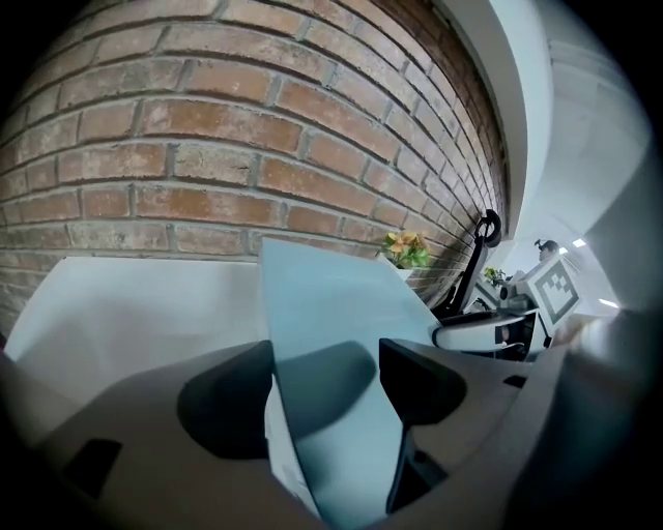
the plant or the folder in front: The folder.
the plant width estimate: 4 inches.
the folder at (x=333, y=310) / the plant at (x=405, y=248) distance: 10 inches.
